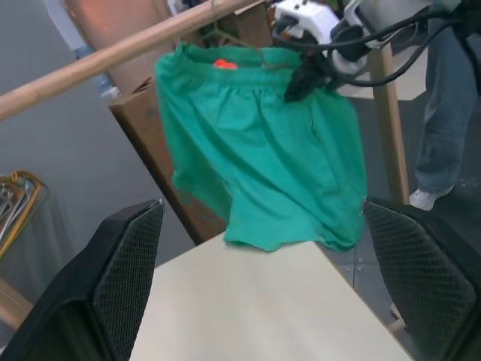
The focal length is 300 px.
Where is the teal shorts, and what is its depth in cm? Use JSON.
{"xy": [255, 150], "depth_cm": 49.3}
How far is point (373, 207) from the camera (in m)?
0.098
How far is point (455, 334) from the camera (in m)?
0.063
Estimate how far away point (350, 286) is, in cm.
33.9
